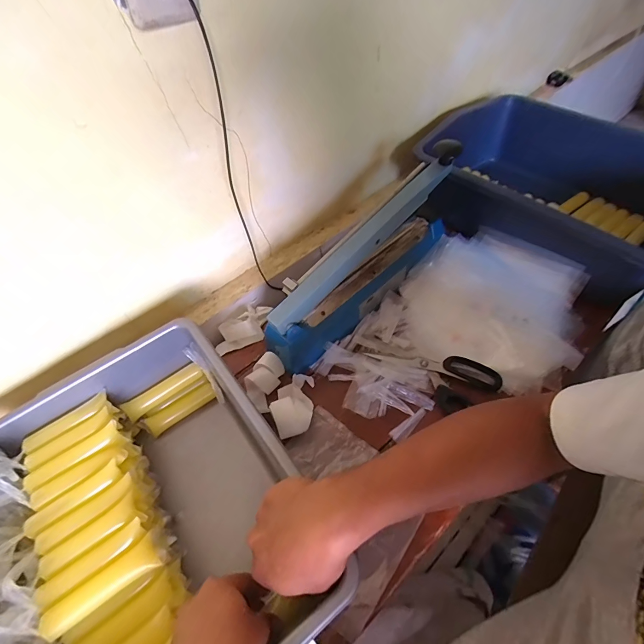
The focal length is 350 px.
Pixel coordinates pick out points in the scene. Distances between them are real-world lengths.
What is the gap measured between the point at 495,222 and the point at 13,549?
2.803 feet

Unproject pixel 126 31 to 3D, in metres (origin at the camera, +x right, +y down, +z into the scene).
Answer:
(-0.200, -0.297, 0.354)

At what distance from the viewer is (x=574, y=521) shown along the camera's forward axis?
0.49 meters

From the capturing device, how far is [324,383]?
0.55 meters

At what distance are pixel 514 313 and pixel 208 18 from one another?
60.2 centimetres

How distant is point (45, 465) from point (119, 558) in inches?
6.07

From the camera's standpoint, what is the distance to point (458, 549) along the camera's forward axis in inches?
24.47

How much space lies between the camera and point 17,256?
0.45m

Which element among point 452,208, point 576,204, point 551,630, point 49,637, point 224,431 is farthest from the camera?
point 576,204

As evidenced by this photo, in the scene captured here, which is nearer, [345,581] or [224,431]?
[345,581]

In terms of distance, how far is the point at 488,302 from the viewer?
61.3 centimetres

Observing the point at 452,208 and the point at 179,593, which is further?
the point at 452,208

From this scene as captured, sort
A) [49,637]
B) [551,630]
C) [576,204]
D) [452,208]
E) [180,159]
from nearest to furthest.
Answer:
[49,637] → [551,630] → [180,159] → [452,208] → [576,204]

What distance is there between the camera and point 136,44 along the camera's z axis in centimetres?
36.5

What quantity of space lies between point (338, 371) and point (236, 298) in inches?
8.84

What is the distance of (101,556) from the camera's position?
360 millimetres

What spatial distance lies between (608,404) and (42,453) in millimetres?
609

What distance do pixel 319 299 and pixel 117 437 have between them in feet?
1.07

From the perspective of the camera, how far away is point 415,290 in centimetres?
62.4

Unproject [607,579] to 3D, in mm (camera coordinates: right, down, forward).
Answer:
(320, 288, 386)

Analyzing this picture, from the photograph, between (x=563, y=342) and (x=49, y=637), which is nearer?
(x=49, y=637)

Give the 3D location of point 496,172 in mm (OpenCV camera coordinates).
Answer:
(450, -386, 890)

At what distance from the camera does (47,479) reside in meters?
0.41
